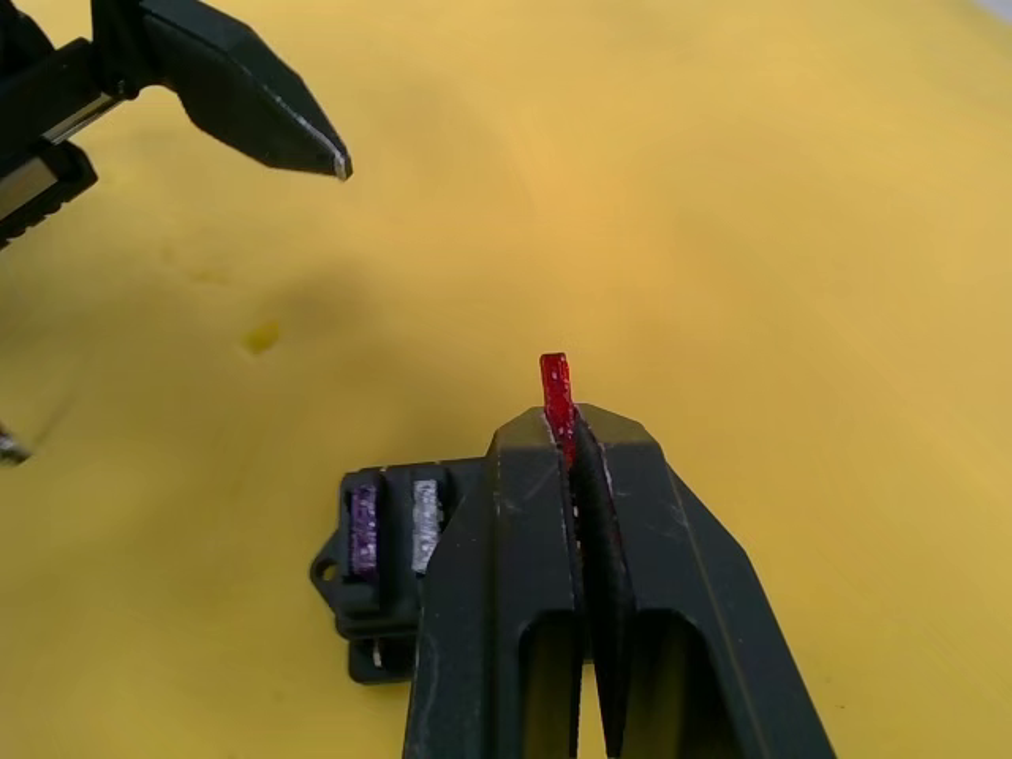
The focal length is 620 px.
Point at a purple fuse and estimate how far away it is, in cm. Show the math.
Position in the image: (364, 497)
Edge pixels: (364, 486), (364, 577)
Span in pixels = 577 - 486 = 91 px
Real span: about 1.9 cm
Distance from the camera = focal length * real span / span in pixels = 620 * 1.9 / 91 = 12.9 cm
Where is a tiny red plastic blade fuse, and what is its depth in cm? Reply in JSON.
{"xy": [560, 411], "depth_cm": 9.4}
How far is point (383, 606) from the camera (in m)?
0.126
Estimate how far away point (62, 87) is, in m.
0.133
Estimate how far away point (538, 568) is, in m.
0.062
